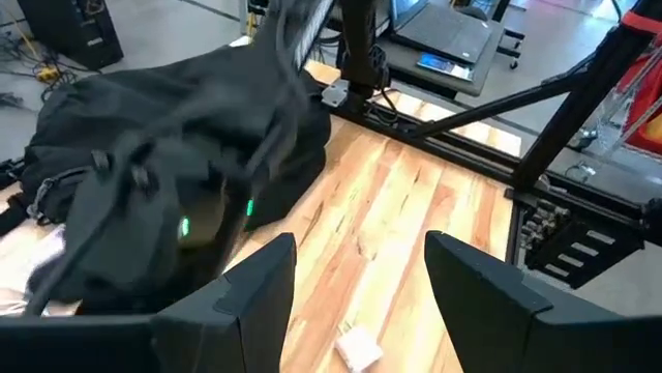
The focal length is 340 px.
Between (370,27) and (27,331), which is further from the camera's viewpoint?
(370,27)

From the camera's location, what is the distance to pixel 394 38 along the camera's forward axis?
3.288ft

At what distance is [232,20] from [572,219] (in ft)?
9.889

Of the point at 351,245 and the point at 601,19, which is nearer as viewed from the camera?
the point at 351,245

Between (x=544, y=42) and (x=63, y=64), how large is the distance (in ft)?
13.137

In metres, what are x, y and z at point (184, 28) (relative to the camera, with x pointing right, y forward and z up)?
(-1.200, 2.671, 1.295)

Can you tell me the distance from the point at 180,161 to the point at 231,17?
320.4cm

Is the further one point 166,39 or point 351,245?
point 166,39

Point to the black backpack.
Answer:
[134,135]

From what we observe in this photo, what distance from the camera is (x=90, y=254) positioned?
178 mm

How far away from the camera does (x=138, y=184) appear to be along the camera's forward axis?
177 mm

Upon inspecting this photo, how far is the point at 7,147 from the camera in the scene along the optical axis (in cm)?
172.5

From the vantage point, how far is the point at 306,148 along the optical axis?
580mm

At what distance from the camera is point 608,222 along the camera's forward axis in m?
0.598

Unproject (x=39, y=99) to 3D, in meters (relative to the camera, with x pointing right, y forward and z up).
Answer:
(-1.769, 1.993, 0.539)

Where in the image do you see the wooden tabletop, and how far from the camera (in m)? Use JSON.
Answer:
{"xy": [414, 207], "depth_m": 0.588}

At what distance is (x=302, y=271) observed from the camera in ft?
1.569

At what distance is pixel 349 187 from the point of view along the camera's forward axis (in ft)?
1.968

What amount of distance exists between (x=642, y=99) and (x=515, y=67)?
110.8cm

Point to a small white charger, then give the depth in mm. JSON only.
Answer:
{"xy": [359, 345], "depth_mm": 421}
